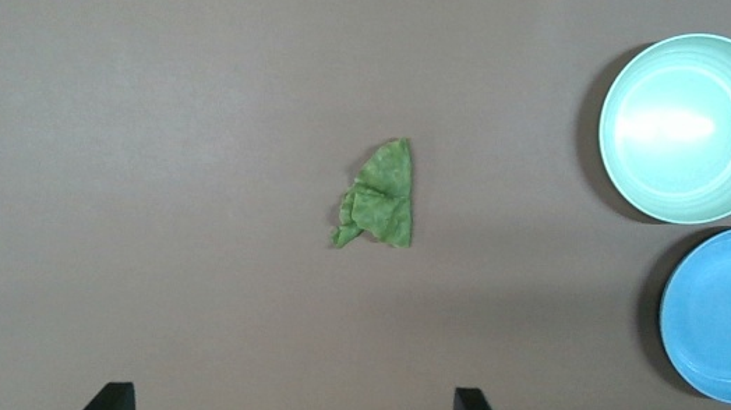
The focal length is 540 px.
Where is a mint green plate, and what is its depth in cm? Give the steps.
Position in the image: (685, 113)
Edge pixels: (684, 35), (684, 222)
Size in the image = 222 - 35 = 187 px
True size ≈ 19.6 cm
Distance = focal length × true size / size in the image = 540 × 19.6 / 187 = 56.6 cm
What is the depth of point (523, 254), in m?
0.595
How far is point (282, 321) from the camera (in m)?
0.600
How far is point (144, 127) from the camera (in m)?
0.583
